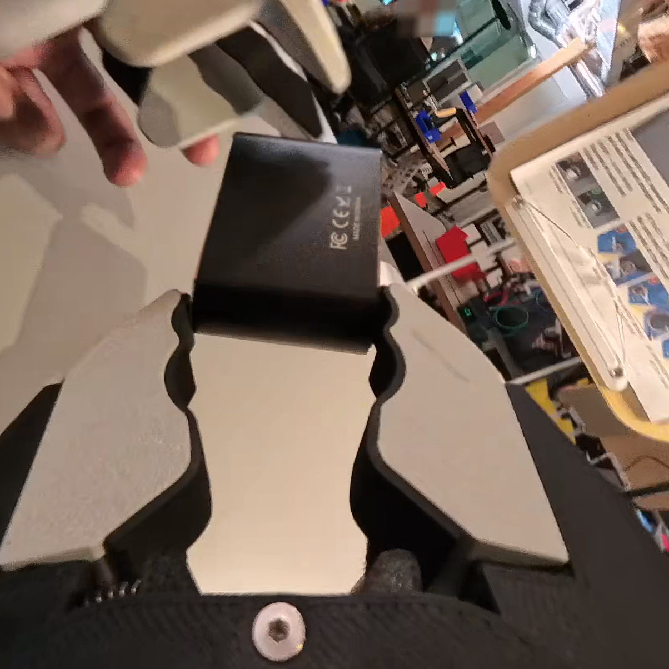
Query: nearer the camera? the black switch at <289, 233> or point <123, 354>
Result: point <123, 354>
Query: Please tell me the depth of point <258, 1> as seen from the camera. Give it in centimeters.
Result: 12.4
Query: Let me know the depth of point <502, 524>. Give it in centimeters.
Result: 6.8
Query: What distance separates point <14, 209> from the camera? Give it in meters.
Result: 0.170
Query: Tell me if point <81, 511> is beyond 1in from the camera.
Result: Yes
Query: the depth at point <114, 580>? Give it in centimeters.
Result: 6.3
